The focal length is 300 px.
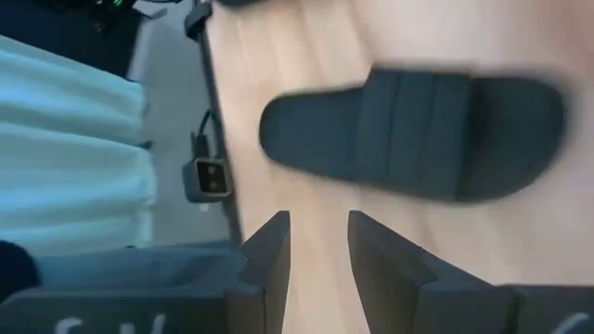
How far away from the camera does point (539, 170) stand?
19.1cm

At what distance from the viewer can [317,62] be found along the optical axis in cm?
32.1

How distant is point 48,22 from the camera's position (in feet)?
6.516

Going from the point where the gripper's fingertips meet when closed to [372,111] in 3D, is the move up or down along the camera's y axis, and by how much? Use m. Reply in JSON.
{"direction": "up", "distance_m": 0.059}

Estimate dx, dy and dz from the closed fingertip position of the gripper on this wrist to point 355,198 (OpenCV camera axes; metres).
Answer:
(0.046, 0.008, 0.170)

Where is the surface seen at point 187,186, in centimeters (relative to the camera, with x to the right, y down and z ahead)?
(-12.1, 1.9, 33.8)

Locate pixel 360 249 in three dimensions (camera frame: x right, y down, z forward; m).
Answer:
(0.020, 0.024, 0.090)

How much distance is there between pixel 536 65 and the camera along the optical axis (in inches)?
8.31

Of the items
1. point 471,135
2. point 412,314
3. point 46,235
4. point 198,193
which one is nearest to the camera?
point 412,314

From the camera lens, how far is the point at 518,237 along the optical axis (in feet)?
0.683

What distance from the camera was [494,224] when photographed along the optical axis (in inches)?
8.54

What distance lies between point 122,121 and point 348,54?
226.3cm

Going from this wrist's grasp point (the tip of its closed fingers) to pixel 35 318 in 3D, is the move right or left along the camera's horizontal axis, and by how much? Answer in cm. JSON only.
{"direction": "left", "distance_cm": 4.1}

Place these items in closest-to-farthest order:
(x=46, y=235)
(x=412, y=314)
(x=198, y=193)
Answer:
(x=412, y=314) < (x=198, y=193) < (x=46, y=235)

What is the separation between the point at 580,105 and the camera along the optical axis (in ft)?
0.642

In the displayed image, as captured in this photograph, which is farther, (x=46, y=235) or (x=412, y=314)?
(x=46, y=235)

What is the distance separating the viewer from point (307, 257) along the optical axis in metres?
0.302

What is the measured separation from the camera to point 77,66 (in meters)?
2.036

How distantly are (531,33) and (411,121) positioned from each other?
0.113 meters

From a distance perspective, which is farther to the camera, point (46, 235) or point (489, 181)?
point (46, 235)

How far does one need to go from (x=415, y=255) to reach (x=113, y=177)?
2202 mm

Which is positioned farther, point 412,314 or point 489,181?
point 489,181

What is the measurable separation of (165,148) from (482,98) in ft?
6.983

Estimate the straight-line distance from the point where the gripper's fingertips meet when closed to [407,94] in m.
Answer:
0.135

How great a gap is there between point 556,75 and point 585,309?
237 mm

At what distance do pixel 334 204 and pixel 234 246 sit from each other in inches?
5.63

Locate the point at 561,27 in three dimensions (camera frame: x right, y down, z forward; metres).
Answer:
(0.184, -0.098, 0.206)
